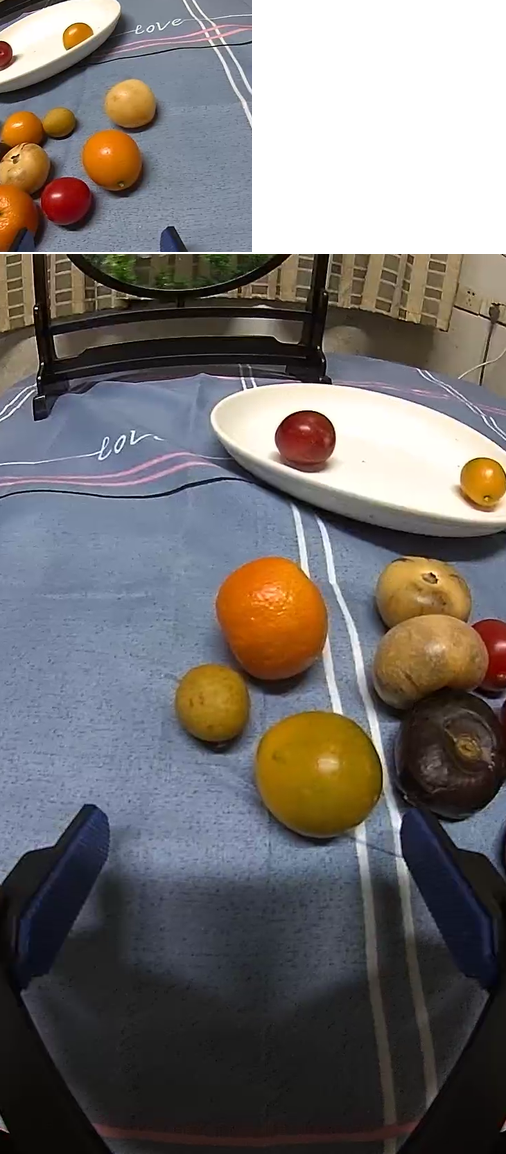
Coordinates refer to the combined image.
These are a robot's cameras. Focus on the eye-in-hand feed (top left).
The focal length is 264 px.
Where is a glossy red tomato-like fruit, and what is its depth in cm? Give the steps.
Position in the image: (66, 200)
Edges: (40, 201), (93, 201)
Size in pixels = 93 - 40 = 53 px
Physical size ~ 3.3 cm
Distance = focal length * physical size / size in pixels = 264 * 3.3 / 53 = 16.4 cm
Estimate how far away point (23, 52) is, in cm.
37.8
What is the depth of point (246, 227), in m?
0.13
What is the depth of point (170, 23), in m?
0.29
